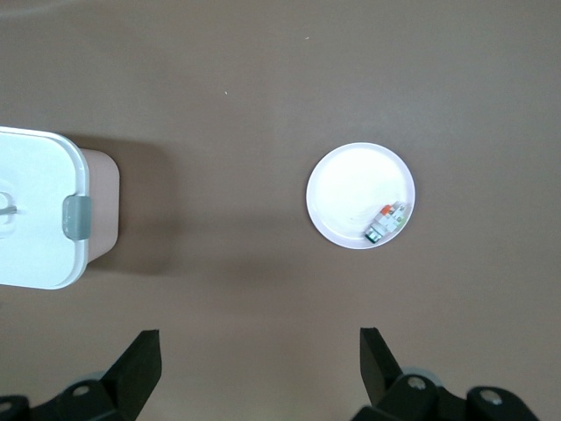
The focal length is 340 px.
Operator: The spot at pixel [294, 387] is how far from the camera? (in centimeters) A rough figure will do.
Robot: Roughly 66 centimeters
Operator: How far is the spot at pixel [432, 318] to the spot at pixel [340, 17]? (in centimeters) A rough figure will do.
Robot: Roughly 56 centimeters
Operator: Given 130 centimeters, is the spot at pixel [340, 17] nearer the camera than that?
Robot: Yes
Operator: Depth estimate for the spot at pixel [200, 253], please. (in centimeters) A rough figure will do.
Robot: Roughly 65 centimeters
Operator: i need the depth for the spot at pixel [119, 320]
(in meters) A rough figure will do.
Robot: Roughly 0.68 meters
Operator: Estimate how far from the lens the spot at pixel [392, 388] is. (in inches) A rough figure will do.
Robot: Roughly 4 inches
